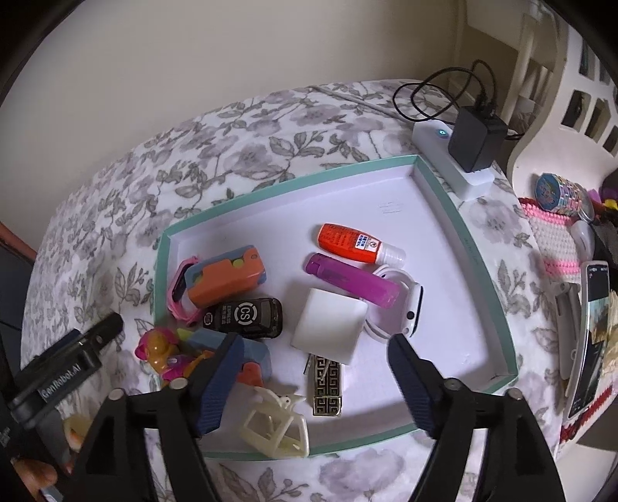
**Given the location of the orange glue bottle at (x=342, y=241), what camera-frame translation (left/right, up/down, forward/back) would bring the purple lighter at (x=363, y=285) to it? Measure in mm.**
Left 12 millimeters; up 35 millimeters; forward 27 millimeters

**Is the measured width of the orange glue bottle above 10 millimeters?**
Yep

